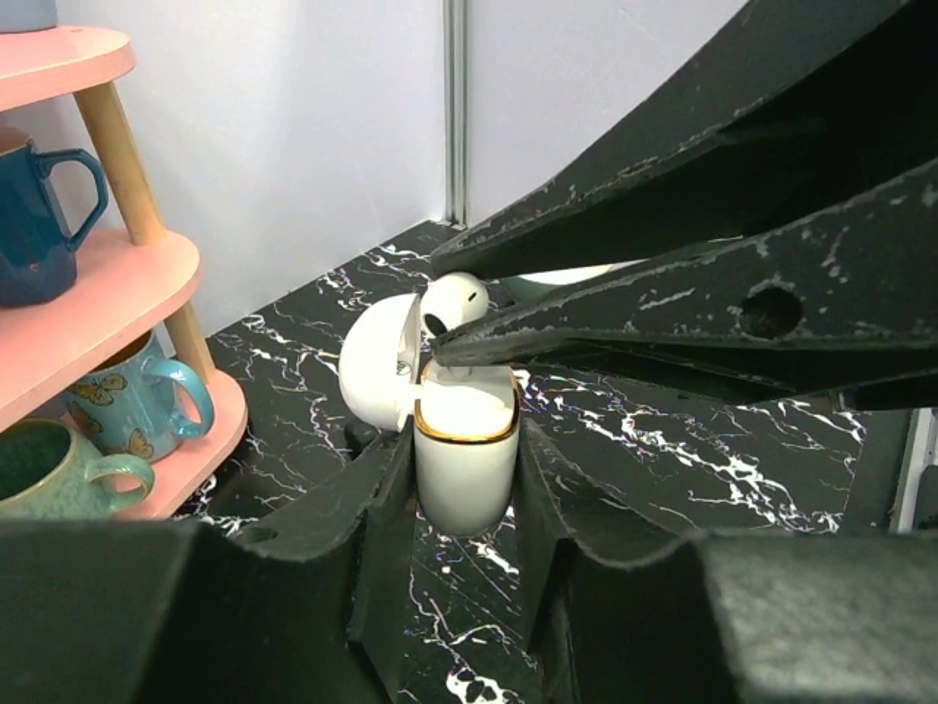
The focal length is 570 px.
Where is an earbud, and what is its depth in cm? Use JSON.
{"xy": [455, 301], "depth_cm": 13.5}
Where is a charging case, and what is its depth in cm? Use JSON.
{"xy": [463, 409], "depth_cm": 12.1}
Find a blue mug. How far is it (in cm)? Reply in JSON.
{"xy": [37, 245], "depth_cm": 40.6}
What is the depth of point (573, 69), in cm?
78.6
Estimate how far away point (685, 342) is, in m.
0.10
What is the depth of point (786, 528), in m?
0.51
